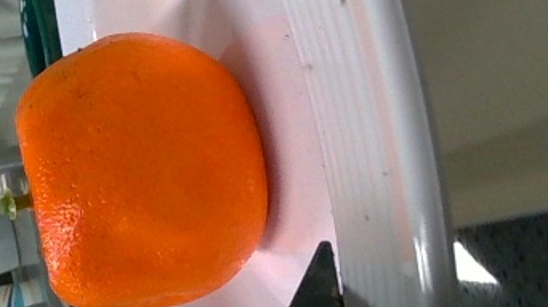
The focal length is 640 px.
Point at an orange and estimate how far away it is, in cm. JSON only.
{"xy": [138, 131], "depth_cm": 14.2}
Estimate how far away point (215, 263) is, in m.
0.151
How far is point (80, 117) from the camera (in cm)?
14.0
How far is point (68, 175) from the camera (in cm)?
13.8
